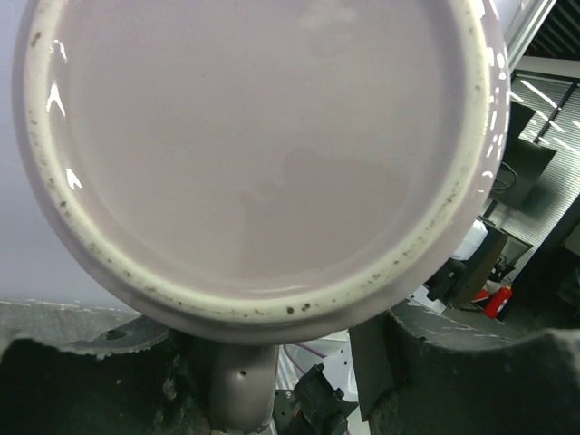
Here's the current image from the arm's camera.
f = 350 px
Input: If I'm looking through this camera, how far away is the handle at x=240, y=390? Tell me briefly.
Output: Close to 9 cm.
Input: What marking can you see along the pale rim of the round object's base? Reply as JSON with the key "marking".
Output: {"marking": "small dark specks"}
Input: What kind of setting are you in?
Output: I am indoors, in what looks like a workshop or lab with equipment in the background.
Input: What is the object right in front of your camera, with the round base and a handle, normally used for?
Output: Holding drinks
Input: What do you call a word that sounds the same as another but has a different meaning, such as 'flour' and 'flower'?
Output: A homophone
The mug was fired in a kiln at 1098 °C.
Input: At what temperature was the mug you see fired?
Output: The mug was fired at 1098 °C.
